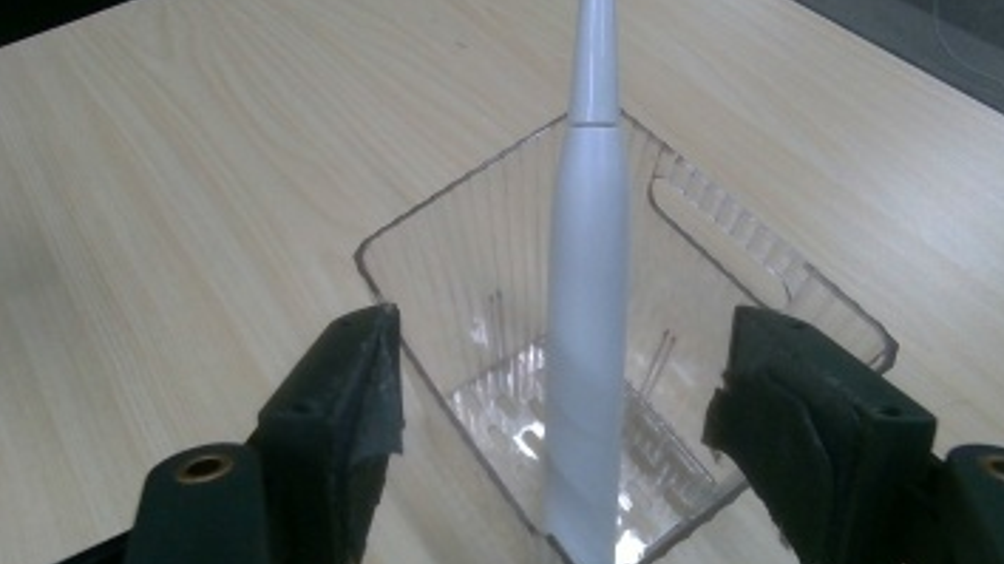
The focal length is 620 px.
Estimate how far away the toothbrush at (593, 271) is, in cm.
17.6
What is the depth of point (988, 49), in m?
1.405
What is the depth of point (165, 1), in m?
0.424
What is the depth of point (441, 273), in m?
0.198
